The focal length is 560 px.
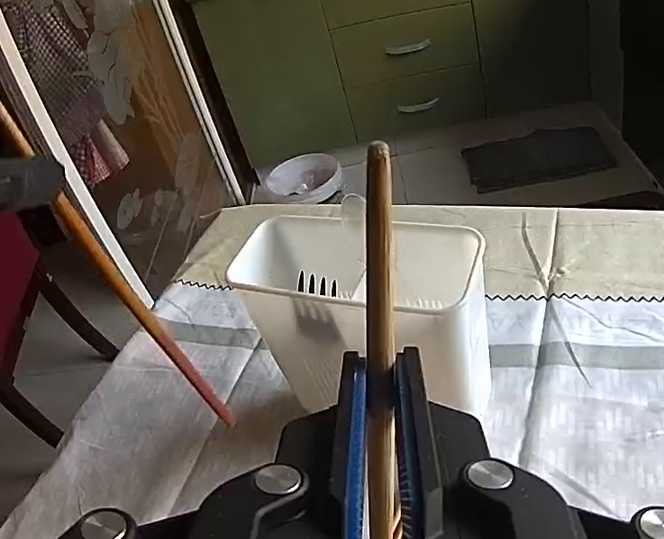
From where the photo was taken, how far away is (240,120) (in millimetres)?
1879

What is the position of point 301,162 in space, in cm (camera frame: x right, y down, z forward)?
(-10.1, -34.7, 178.5)

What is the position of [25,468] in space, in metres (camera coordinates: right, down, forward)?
(-0.887, 0.580, 1.355)

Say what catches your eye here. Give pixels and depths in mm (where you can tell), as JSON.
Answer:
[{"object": "glass sliding door", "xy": [34, 4]}, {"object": "upright chopstick", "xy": [378, 256], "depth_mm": 138}]

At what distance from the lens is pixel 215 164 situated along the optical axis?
5.746 feet

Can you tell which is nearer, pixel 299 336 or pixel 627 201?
pixel 299 336

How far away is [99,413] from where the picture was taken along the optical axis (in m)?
0.48

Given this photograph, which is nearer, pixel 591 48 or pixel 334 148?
pixel 591 48

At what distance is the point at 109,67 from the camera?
1104 millimetres

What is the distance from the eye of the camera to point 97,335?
1.53m

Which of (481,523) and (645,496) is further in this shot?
(645,496)

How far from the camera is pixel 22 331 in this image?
3.925 feet

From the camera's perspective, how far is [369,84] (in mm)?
1790

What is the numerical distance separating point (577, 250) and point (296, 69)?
1466 mm

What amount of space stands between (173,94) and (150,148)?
0.27m

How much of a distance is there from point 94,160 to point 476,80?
1303 millimetres

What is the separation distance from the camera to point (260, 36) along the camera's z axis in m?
1.66

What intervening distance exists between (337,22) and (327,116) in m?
0.35
